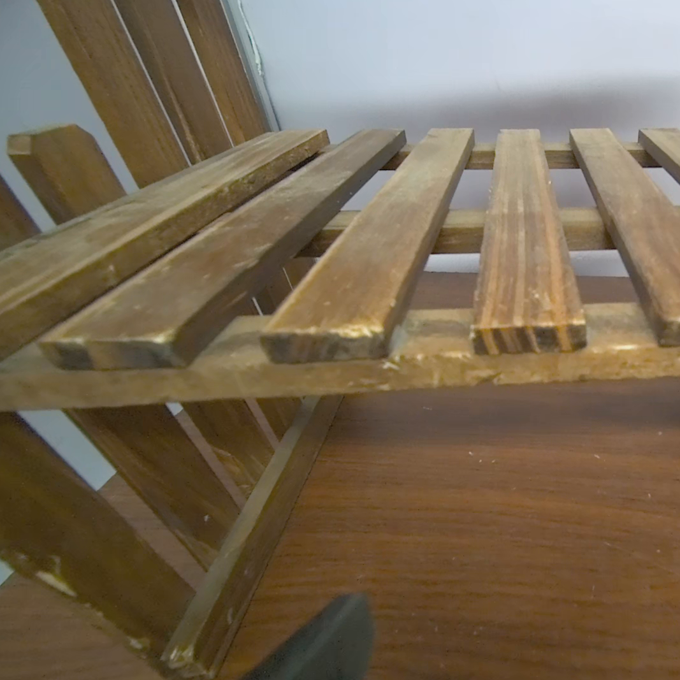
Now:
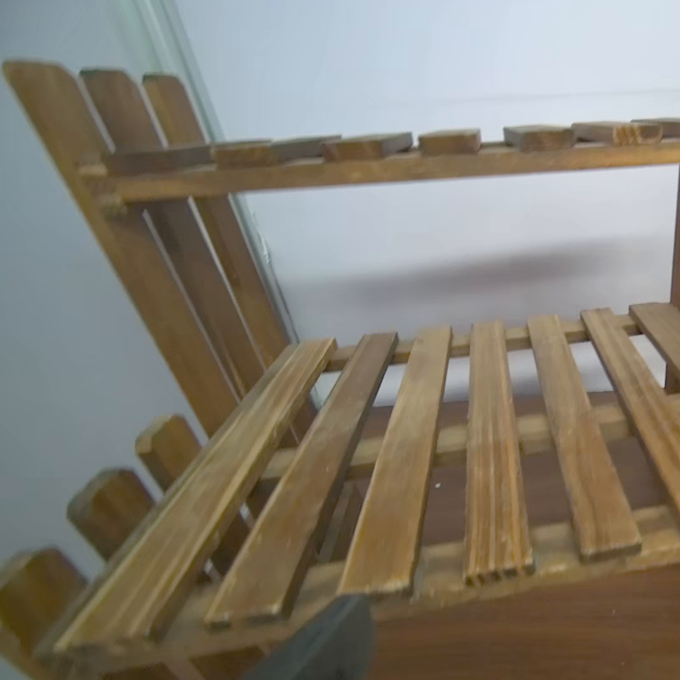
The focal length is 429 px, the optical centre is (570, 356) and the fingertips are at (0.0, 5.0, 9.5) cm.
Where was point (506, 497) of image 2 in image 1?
[543, 258]
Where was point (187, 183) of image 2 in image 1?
out of view
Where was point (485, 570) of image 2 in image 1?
[507, 326]
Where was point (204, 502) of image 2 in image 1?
[104, 233]
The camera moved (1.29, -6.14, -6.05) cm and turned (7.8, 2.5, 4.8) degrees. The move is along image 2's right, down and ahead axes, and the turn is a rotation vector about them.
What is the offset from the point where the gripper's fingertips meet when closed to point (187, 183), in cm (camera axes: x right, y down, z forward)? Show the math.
Same point in image 1: out of view, so can't triangulate
Depth by eye: about 17.2 cm
Right of the camera: about -15.4 cm
Down from the camera: about -6.5 cm
Offset = (right, down, depth) - fingertips = (-15.4, -6.5, 17.2) - (0.0, 5.0, 9.5) = (-15.4, -11.5, 7.7) cm
Is that point where the fingertips would close? no
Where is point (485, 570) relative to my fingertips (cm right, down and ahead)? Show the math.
Same point in image 1: (507, 326)
Lens distortion: small, but non-square pixels can throw off triangulation
Depth by eye: about 15.1 cm
Right of the camera: about -3.0 cm
Down from the camera: about 7.0 cm
Offset = (right, down, depth) - fingertips = (-3.0, 7.0, 15.1) - (0.0, 5.0, 9.5) = (-3.0, 2.0, 5.6) cm
Is that point where the fingertips would close? no
